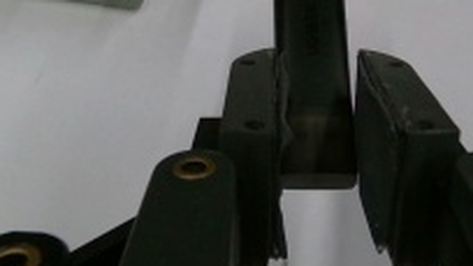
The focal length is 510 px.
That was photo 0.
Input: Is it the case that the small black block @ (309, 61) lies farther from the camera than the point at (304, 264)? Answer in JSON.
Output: {"value": false}
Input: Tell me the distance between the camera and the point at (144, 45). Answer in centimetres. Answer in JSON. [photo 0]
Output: {"value_cm": 17.9}
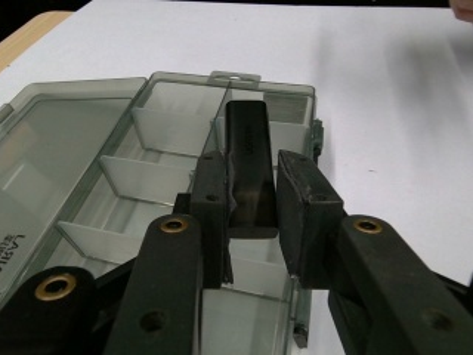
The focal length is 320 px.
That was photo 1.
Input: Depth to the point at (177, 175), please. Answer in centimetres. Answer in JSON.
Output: {"value_cm": 19.4}
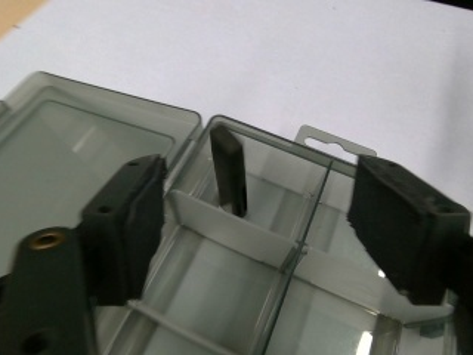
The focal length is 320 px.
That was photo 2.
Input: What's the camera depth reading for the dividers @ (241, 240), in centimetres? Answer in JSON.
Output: {"value_cm": 15.4}
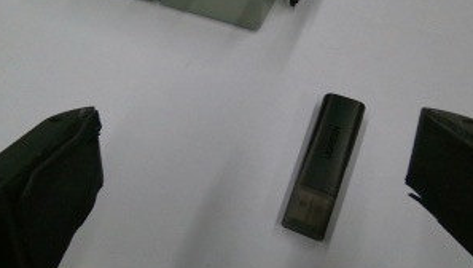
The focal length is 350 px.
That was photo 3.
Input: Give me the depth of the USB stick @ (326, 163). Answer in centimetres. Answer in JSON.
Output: {"value_cm": 13.8}
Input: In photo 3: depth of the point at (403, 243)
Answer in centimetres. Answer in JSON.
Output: {"value_cm": 12.9}
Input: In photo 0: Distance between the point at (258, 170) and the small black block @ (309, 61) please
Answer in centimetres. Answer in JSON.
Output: {"value_cm": 3.5}
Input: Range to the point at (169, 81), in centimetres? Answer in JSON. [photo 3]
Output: {"value_cm": 16.8}
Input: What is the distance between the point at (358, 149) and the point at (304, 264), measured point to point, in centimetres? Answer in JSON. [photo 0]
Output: {"value_cm": 5.9}
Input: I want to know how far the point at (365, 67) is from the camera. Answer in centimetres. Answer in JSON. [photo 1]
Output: {"value_cm": 32.8}
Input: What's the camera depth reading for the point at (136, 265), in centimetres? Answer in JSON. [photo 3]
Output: {"value_cm": 12.6}
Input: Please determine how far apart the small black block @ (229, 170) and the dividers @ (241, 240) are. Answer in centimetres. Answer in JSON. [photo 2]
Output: {"value_cm": 3.4}
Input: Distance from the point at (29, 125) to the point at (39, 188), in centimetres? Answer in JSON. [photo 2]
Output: {"value_cm": 4.8}
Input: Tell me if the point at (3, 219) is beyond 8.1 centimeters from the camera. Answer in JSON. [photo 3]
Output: {"value": false}
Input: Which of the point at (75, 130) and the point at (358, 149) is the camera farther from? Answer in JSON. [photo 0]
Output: {"value": "point at (75, 130)"}
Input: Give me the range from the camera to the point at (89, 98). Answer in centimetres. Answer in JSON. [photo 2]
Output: {"value_cm": 21.1}
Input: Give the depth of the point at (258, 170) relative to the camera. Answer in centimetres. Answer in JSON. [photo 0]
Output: {"value_cm": 7.6}
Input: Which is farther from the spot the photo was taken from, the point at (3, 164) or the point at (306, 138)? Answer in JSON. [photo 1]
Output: {"value": "point at (3, 164)"}
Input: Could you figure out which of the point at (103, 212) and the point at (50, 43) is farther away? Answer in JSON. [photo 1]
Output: {"value": "point at (50, 43)"}
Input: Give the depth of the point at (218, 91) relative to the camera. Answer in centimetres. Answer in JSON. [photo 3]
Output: {"value_cm": 16.5}
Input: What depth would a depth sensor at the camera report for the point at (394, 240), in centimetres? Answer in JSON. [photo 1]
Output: {"value_cm": 6.9}
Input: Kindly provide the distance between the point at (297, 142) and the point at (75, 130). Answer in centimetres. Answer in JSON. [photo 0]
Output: {"value_cm": 9.3}
